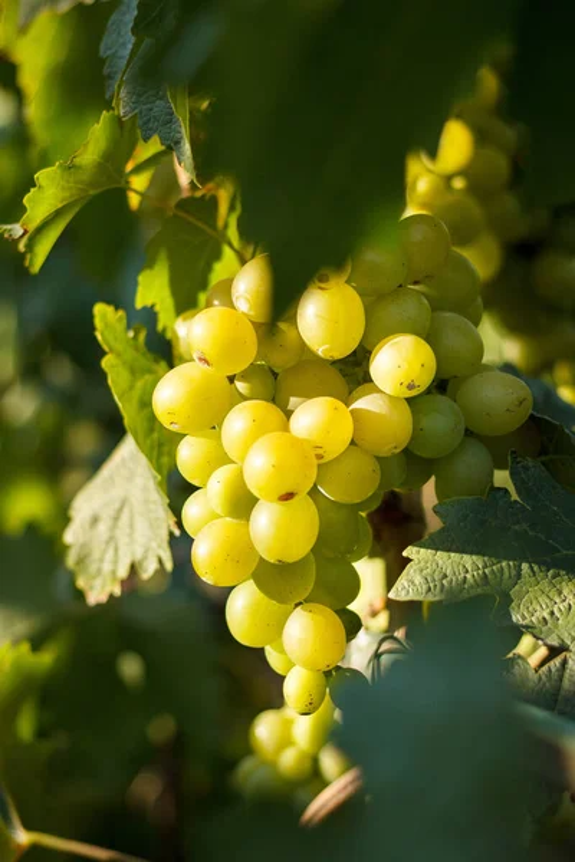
What's the actual width across the bunch of grapes near (325, 447), in inches? Format: JSON
=> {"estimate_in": 3.4}
Roughly how far is the green grape near (191, 398) from the ripe grape near (495, 402) in the actual scene, in inches? Format: JSON
=> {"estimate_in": 3.1}
Tell me how far into the scene the ripe grape near (495, 402) sits, measured from the camera. (in inches) Format: JSON
=> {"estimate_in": 13.5}
Report the longest visible dimension of the bunch of grapes near (325, 447). (in inches) Format: JSON
=> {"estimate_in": 5.7}
Do you know how wide the ripe grape near (495, 402) is, in inches? Format: JSON
=> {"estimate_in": 0.7}
How wide is the green grape near (191, 398), so I know how far to open the claw, in inches? Format: JSON
=> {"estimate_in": 0.7}
